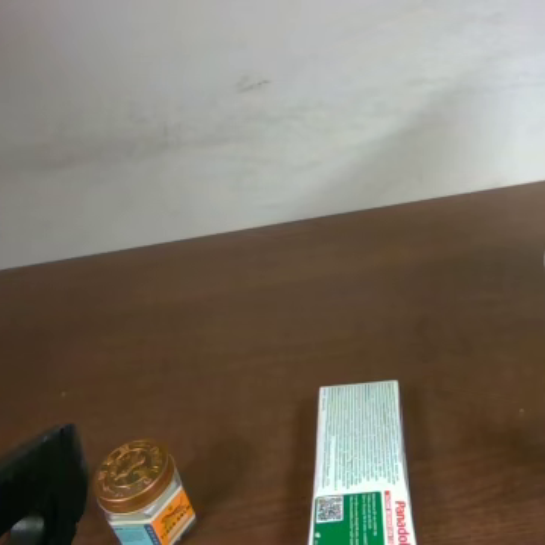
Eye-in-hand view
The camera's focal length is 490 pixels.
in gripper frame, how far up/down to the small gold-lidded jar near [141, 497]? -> 130mm down
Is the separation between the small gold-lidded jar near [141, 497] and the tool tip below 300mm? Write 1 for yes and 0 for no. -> 1
